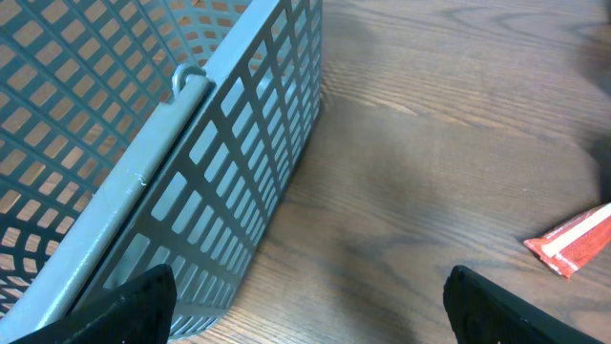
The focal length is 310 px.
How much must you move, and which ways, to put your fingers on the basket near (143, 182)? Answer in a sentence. The fingertips need to go 2.4 inches left, 0.7 inches up and 1.3 inches forward.
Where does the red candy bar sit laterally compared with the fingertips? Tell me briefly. Around 11.8 inches right.
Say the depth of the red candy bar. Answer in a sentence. The camera is 13.6 inches from the red candy bar.
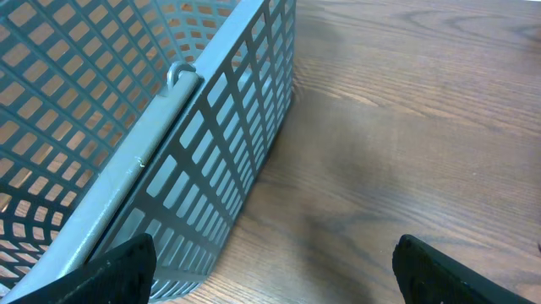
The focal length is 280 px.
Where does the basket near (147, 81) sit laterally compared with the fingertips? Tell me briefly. Around 8.1 inches left.
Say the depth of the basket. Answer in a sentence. The camera is 17.7 inches from the basket.
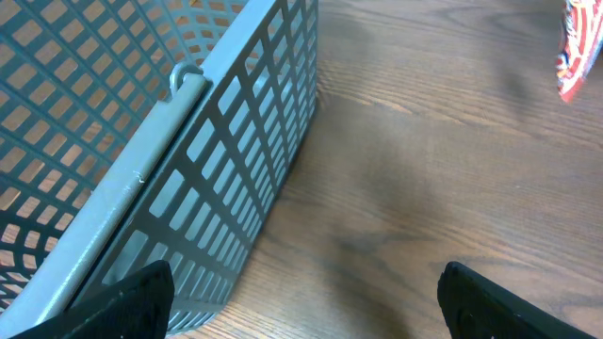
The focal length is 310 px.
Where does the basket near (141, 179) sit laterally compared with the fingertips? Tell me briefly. Around 2.4 inches left.
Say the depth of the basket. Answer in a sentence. The camera is 4.6 inches from the basket.
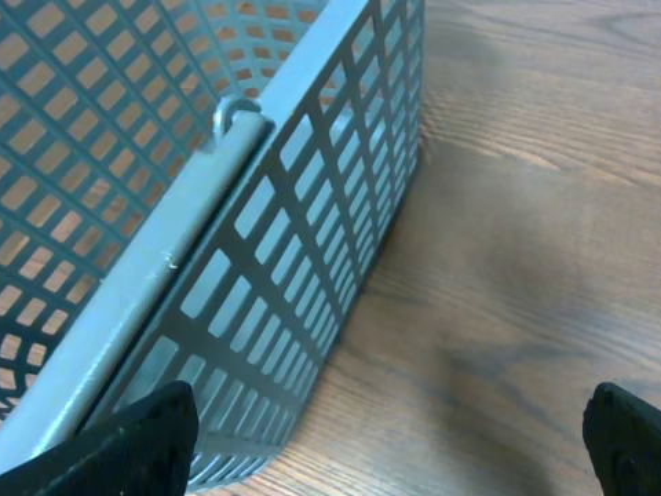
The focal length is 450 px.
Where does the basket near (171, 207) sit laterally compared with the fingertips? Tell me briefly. Around 2.4 inches left.
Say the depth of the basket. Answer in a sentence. The camera is 4.9 inches from the basket.
